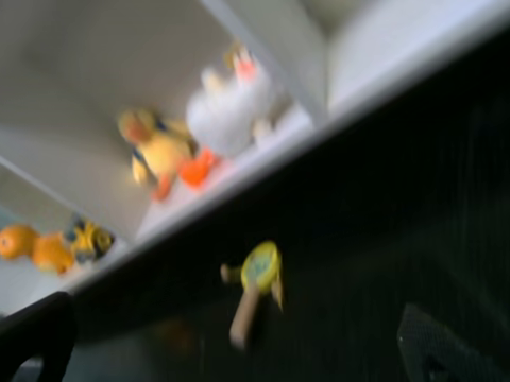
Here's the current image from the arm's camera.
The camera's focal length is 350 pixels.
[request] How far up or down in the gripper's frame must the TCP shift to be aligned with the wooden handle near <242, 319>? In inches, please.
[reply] 7 down
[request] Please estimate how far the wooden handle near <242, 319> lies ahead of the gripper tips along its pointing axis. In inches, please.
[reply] 6
